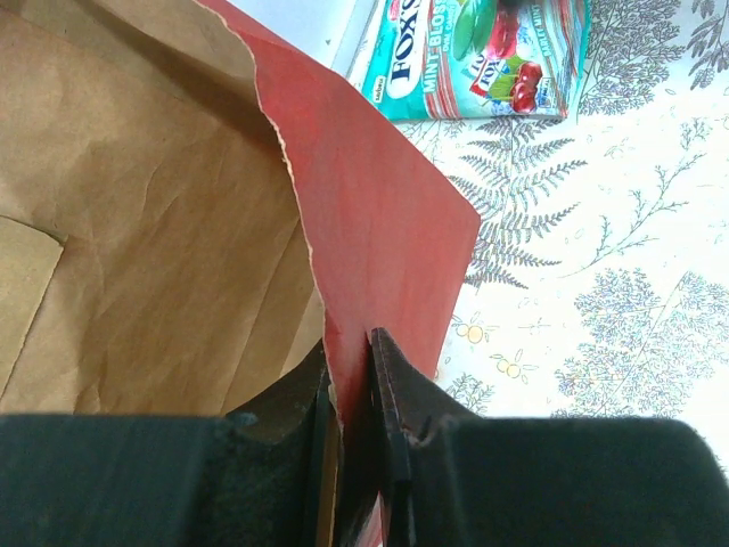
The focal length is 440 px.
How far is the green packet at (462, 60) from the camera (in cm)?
35.5
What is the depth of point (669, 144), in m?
0.283
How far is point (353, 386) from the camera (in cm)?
10.2
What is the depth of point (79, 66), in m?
0.183
